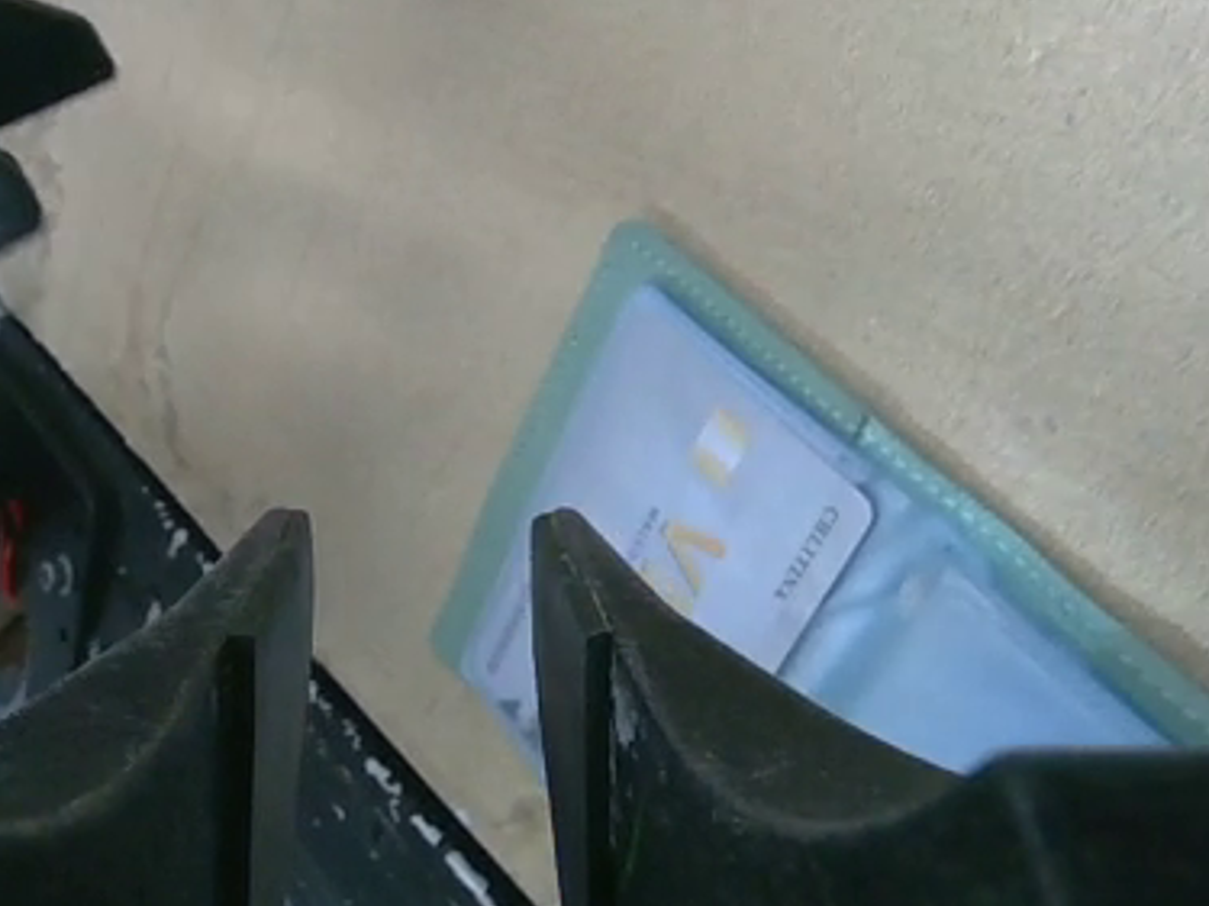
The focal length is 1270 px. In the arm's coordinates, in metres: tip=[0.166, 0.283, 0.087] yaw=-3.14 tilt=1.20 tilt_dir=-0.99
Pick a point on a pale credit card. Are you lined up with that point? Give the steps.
Pale credit card: pixel (685, 462)
Going straight down, the gripper lands at: (816, 504)
Gap right in the image ≈ -0.027 m
Gap up in the image ≈ 0.005 m
Image right, in the arm's axes = (cos(yaw), sin(yaw)) = (cos(-3.14), sin(-3.14)) = (-1.000, -0.002)
Image up, in the arm's axes = (-sin(yaw), cos(yaw)) = (0.002, -1.000)
Move = gap right × image right + gap up × image up = -0.027 × (-1.000, -0.002) + 0.005 × (0.002, -1.000) = (0.027, -0.005) m
Goal = tip + move = (0.166, 0.283) + (0.027, -0.005) = (0.193, 0.278) m
Distance to move = √(0.027² + (-0.005)²) = 0.027 m
Lined up (within 0.02 m)? 0.027 ≥ 0.02, so no
